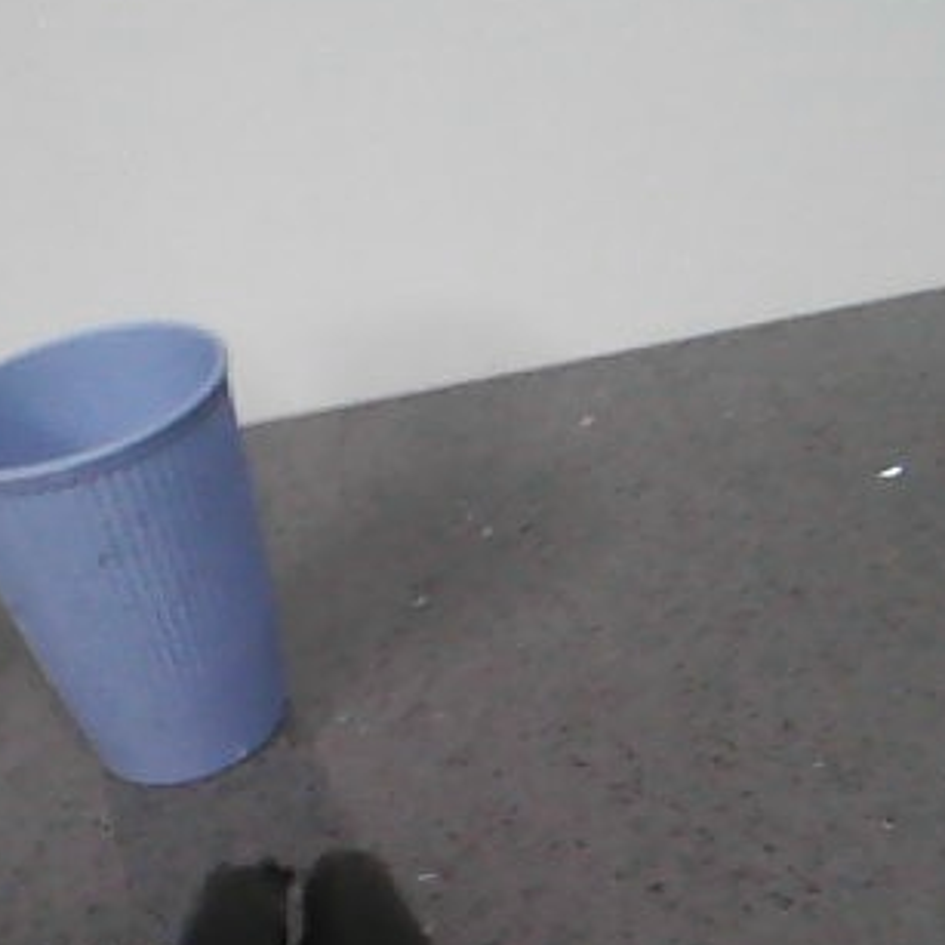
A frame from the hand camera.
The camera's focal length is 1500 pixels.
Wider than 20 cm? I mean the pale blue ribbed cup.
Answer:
no
